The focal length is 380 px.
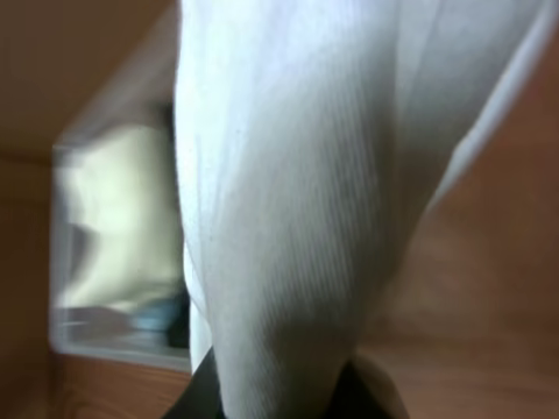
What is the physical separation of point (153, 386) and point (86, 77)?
0.553m

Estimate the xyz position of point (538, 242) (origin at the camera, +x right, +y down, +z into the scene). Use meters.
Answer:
(0.165, 0.021, 0.237)

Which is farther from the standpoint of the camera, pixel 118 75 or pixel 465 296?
pixel 118 75

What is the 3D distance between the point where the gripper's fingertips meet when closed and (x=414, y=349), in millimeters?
228

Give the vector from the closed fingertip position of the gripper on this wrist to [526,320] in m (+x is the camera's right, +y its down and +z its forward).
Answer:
(0.156, 0.036, 0.142)

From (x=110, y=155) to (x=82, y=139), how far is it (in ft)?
0.320

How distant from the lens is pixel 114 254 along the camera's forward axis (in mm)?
400

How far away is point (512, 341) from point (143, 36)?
0.643 meters

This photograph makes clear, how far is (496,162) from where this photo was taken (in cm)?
26.0

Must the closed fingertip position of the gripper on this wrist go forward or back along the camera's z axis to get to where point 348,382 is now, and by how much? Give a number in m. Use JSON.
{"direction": "back", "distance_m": 0.029}

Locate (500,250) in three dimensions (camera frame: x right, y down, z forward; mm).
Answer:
(149, 28, 252)

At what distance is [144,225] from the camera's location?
40.0cm

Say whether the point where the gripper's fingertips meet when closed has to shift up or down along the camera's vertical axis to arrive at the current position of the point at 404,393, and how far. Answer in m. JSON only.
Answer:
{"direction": "down", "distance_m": 0.107}

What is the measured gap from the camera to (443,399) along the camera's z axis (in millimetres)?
267

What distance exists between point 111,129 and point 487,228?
42.3cm

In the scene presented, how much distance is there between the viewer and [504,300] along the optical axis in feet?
0.809

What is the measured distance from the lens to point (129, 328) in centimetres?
48.4

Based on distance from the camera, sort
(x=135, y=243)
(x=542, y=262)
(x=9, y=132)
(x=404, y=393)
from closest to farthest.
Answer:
1. (x=542, y=262)
2. (x=404, y=393)
3. (x=135, y=243)
4. (x=9, y=132)

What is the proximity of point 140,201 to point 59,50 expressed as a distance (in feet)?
1.325

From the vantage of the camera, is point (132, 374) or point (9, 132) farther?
point (9, 132)

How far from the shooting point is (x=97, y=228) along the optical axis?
1.453ft

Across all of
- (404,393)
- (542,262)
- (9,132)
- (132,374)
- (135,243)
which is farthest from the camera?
(9,132)

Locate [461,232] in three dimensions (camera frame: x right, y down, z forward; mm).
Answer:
(132, 16, 272)

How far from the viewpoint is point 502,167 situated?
25.7cm

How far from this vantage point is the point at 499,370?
0.244 m

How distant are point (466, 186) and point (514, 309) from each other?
0.088m
